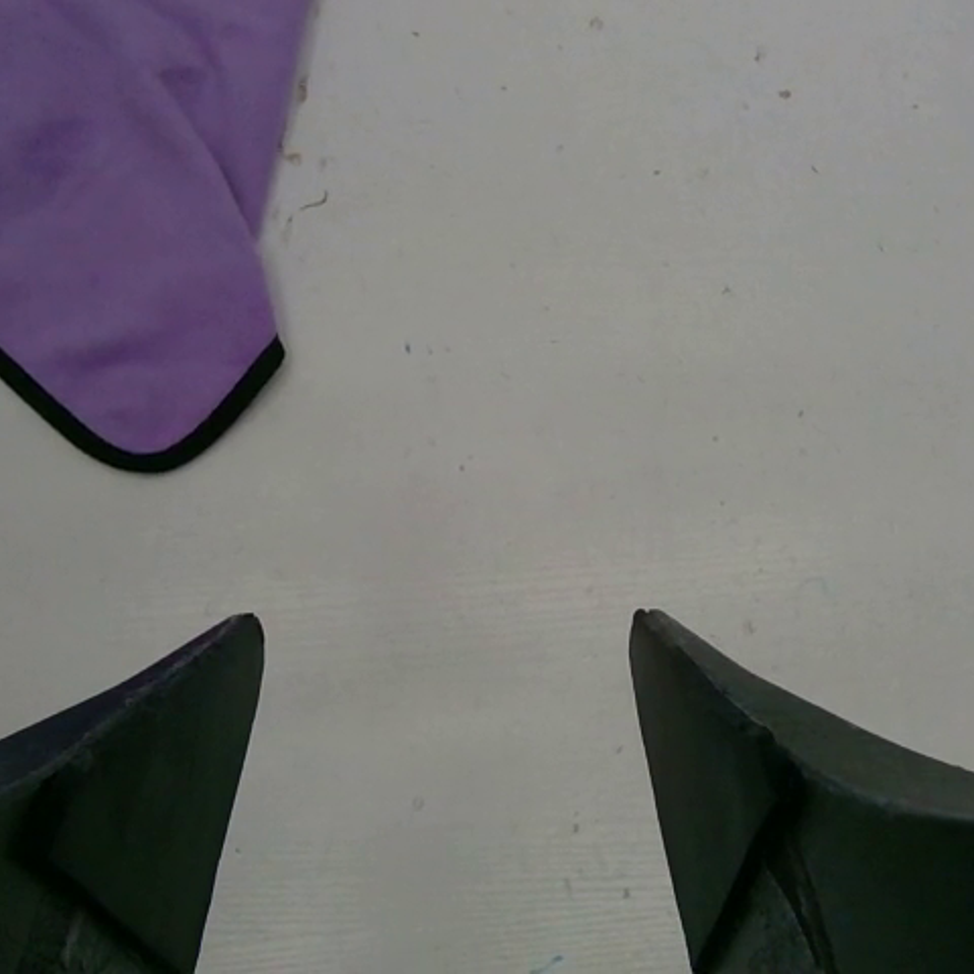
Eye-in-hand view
> Please say distance from gripper finger tip until the purple towel near (53,163). A rough figure will do.
36 centimeters
